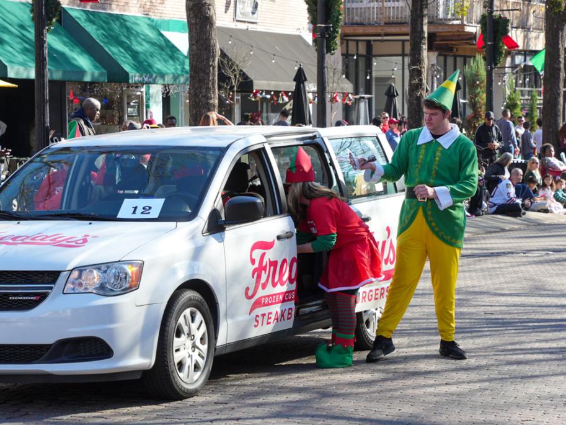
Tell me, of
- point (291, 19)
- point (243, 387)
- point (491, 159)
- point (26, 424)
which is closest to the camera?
point (26, 424)

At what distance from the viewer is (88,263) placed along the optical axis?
6.28 meters

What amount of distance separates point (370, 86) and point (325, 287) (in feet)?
106

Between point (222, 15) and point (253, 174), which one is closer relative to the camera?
point (253, 174)

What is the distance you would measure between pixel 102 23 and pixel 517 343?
658 inches

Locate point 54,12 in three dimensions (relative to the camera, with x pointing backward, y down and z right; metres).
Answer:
(-20.47, -3.63, -4.15)

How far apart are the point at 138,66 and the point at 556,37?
1238 centimetres

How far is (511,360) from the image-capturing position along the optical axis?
27.2 feet

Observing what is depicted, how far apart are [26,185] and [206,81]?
827cm

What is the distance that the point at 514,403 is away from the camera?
686cm

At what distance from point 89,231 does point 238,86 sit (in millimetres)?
21074

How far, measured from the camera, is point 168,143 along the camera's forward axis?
760 cm

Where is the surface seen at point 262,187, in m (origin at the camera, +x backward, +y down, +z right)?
(-8.14, -0.18, -0.15)

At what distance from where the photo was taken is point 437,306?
8.28 metres

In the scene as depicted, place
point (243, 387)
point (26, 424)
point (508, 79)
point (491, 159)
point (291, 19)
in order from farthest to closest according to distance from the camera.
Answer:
point (508, 79)
point (291, 19)
point (491, 159)
point (243, 387)
point (26, 424)

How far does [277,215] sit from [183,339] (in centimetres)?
137

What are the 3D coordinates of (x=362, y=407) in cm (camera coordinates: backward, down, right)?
(-672, 116, 48)

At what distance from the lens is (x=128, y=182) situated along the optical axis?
287 inches

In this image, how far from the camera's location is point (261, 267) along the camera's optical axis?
24.3 ft

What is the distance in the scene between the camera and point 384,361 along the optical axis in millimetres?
8275

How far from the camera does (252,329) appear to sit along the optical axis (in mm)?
7389

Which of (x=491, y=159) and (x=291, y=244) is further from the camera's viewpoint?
(x=491, y=159)
